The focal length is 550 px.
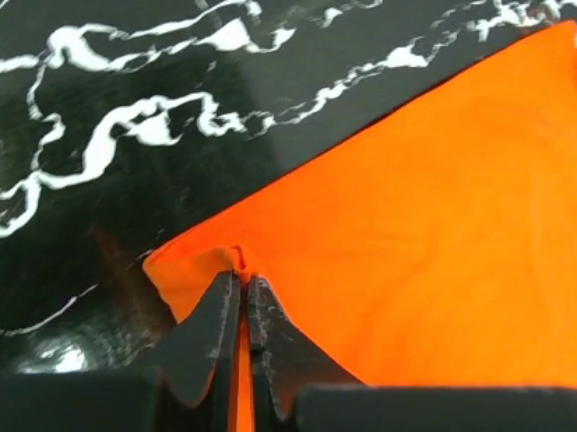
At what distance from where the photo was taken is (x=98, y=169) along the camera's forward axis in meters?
0.235

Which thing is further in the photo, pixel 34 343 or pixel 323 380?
pixel 34 343

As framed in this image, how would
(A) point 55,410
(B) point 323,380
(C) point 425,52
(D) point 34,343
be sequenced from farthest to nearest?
(C) point 425,52, (D) point 34,343, (B) point 323,380, (A) point 55,410

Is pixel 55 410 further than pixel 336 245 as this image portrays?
No

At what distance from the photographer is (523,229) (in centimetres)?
36.8

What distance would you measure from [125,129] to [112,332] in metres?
0.091

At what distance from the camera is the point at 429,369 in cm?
32.9

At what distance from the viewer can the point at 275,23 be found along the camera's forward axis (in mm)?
279

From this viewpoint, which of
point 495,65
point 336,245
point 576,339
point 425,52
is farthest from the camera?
point 576,339

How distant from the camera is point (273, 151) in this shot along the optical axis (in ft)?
0.909

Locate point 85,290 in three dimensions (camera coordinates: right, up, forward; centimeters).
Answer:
(-8.8, -3.2, 23.2)

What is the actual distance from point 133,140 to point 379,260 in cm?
15.0

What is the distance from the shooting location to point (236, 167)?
267mm

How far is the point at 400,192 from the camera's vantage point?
0.316 m

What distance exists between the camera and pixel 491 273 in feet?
1.160

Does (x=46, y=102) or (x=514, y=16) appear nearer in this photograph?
(x=46, y=102)

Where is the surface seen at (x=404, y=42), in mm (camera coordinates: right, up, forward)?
(66, 100, 320)

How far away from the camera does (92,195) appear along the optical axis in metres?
0.233

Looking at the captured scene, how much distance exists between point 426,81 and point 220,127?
137 millimetres

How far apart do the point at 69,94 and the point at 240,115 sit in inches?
3.20

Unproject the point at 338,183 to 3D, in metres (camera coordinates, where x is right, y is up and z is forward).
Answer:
(0.026, 0.017, 0.295)

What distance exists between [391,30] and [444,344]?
0.617 ft

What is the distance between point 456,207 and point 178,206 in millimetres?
176
